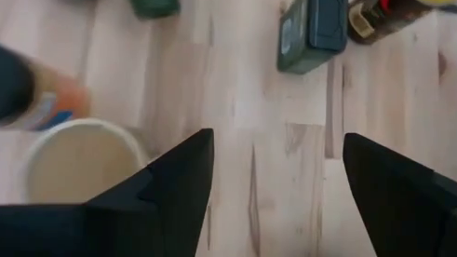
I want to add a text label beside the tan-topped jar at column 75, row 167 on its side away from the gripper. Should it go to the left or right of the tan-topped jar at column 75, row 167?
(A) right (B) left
B
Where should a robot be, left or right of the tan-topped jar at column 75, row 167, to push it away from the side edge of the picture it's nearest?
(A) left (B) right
A
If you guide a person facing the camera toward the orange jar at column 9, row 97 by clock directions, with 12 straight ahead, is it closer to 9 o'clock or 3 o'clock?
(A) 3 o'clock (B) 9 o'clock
A
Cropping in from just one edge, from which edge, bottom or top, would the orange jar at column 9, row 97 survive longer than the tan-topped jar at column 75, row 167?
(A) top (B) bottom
B
